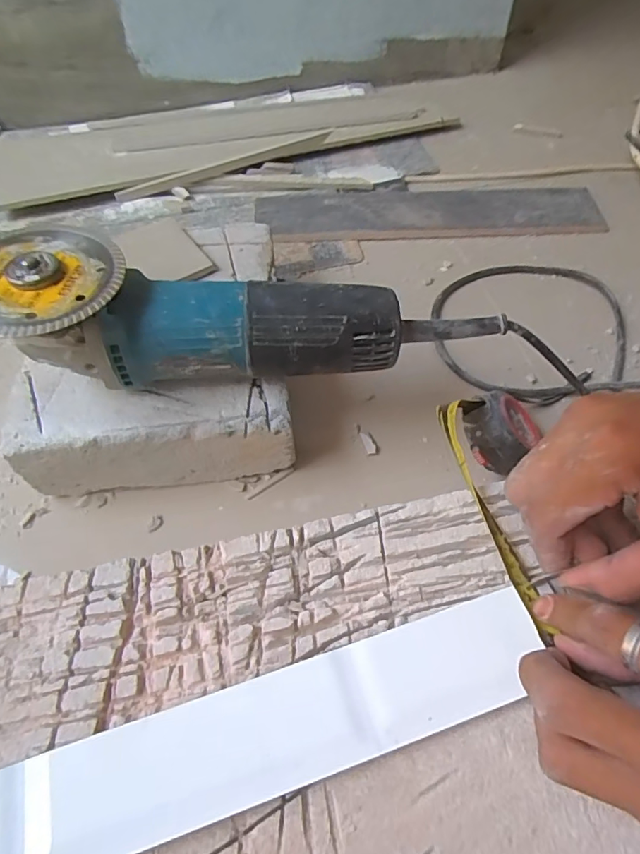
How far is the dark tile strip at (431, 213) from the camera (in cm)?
59.7
